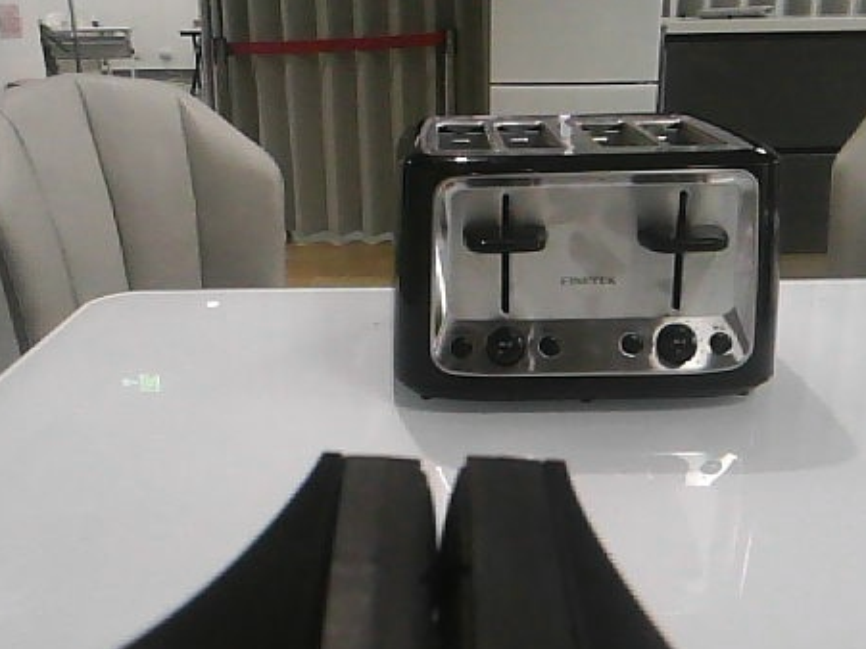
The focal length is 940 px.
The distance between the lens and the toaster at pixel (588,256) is 0.62 m.
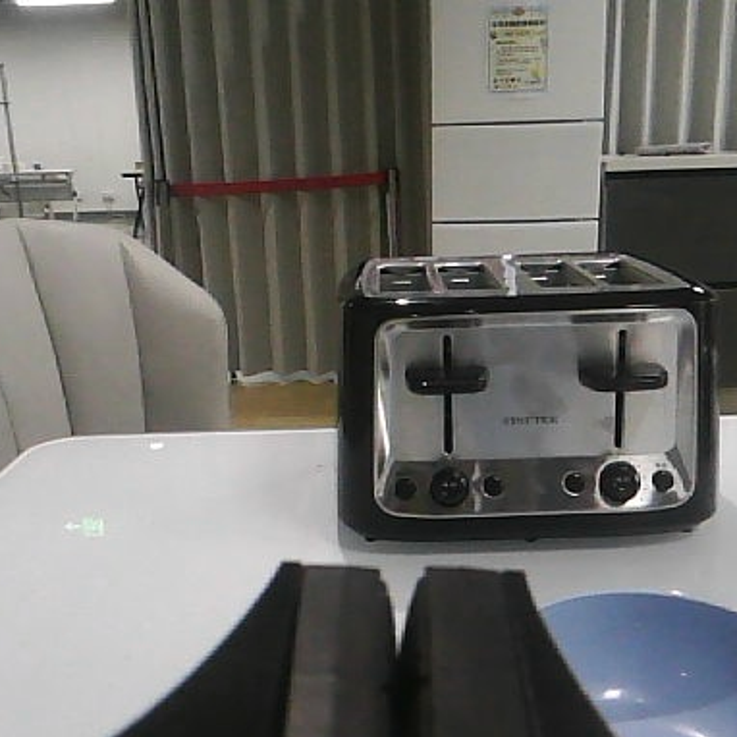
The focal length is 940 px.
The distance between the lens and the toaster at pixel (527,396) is 0.63 m.
